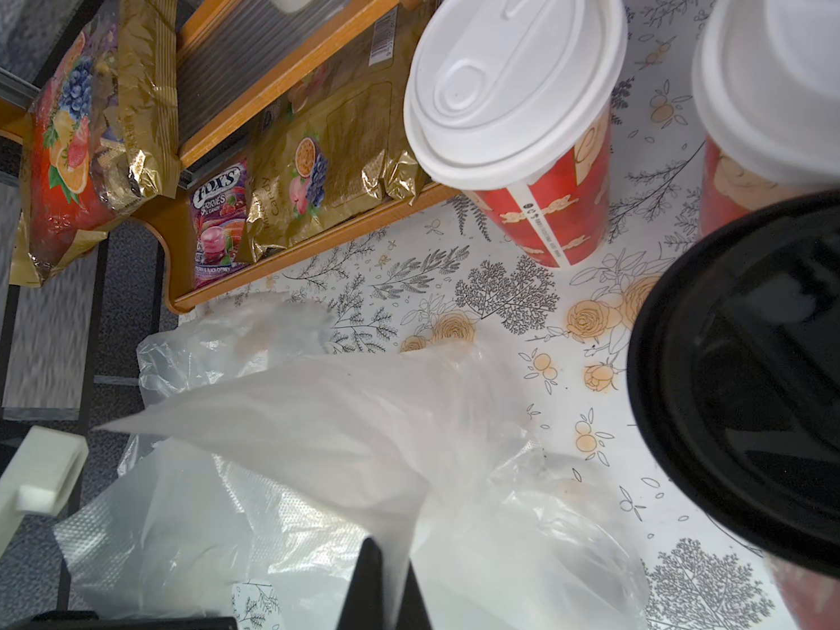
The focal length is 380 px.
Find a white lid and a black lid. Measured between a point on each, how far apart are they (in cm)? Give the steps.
White lid: at (517, 64), depth ≈ 14.4 cm
Black lid: at (773, 344), depth ≈ 9.1 cm
Gap in the image plane ≈ 10.7 cm
Depth gap = 14.4 − 9.1 = 5.3 cm
Total distance = √(gap in the image plane² + depth gap²) = √(10.7² + 5.3²) = 11.9 cm
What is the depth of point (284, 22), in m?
0.278
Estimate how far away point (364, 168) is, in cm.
34.5
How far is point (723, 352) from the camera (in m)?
0.097
